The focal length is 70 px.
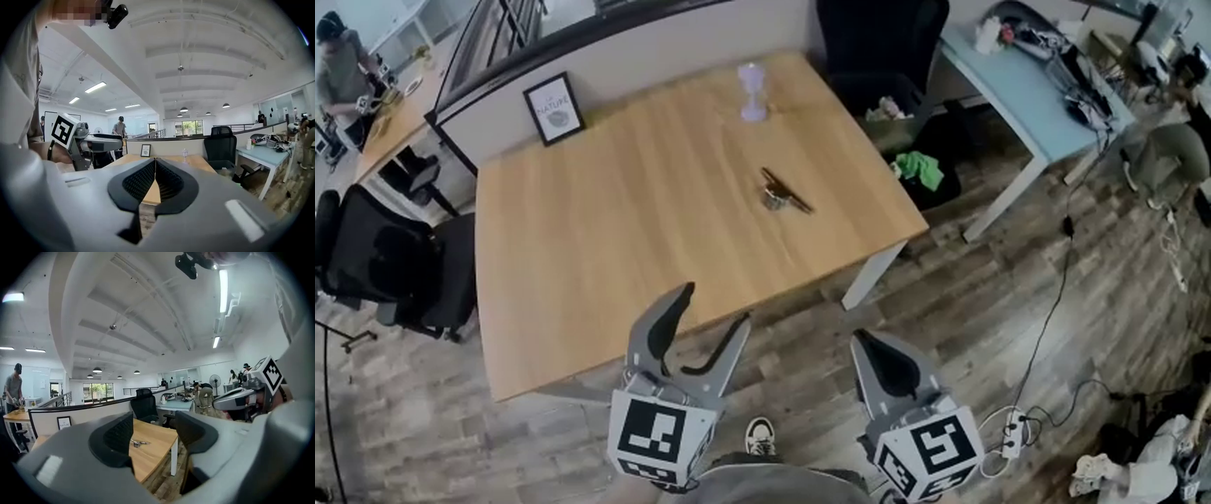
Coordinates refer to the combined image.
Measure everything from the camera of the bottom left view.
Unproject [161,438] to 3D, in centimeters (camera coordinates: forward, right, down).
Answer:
(51.6, 5.3, 52.2)

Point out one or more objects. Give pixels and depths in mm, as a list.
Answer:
- clip [138, 443]: 464 mm

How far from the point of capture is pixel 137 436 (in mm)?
565

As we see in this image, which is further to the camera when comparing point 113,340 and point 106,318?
point 113,340

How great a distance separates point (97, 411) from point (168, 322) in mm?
3521

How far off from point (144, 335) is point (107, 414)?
3.775m

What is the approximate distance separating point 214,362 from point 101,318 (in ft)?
21.008

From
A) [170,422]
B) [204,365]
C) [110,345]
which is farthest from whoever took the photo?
[204,365]

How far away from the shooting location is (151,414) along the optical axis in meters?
1.281

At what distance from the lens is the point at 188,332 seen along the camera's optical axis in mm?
3043

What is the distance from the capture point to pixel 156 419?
121.6cm

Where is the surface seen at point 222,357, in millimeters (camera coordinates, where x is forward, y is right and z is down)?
(3789, 4345, -1282)

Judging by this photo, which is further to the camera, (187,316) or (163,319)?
(163,319)

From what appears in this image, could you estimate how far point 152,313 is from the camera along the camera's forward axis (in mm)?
2195

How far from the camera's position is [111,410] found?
0.877 m

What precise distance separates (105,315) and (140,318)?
4.367 feet

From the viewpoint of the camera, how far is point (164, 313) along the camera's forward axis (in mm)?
2188

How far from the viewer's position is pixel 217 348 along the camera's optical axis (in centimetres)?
392.6
